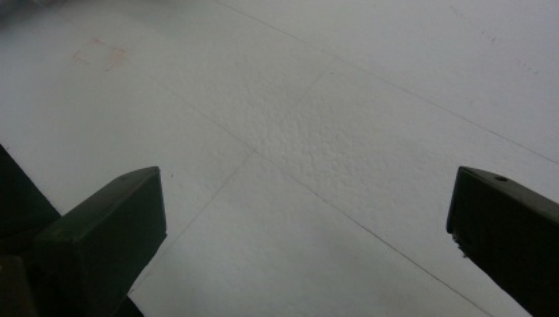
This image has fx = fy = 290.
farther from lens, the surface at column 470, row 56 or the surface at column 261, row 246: surface at column 470, row 56
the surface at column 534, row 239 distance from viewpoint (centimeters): 6.5
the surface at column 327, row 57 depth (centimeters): 21.1
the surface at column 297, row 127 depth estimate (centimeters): 19.0
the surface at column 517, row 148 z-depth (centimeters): 16.7
